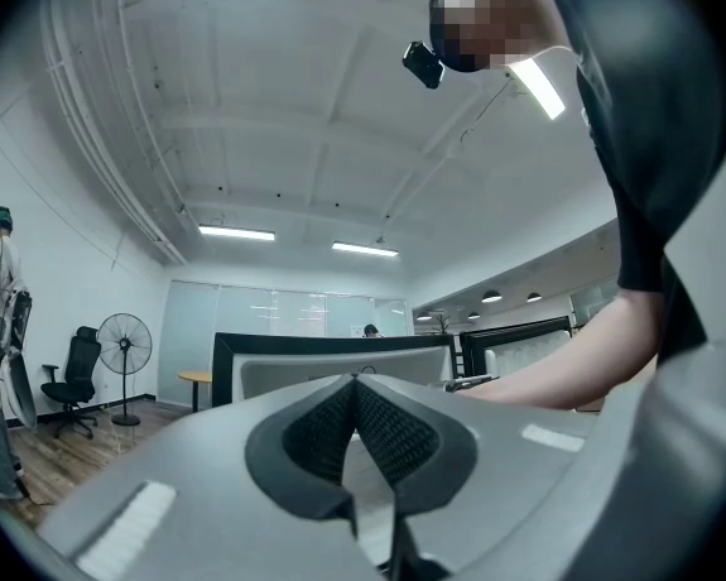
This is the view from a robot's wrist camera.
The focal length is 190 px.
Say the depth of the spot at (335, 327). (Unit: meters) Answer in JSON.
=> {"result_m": 4.261}
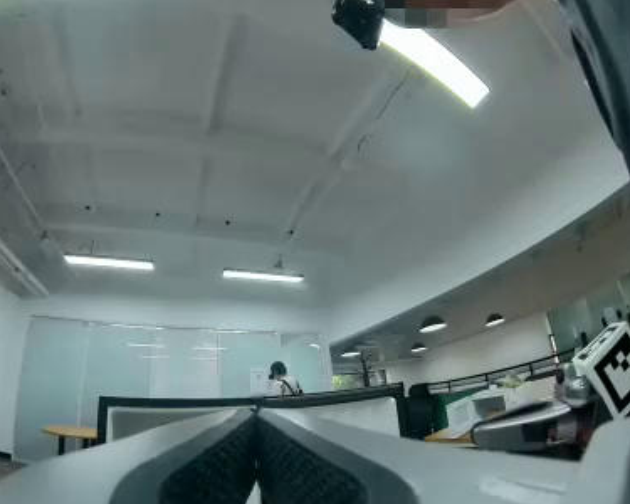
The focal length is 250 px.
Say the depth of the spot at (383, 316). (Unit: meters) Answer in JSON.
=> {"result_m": 4.340}
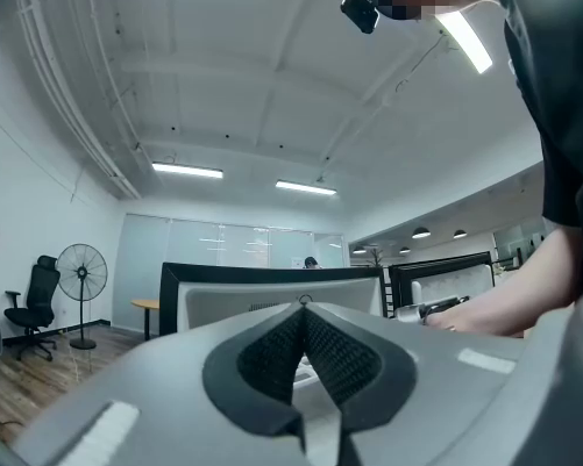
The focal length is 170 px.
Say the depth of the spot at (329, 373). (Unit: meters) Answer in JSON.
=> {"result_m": 0.084}
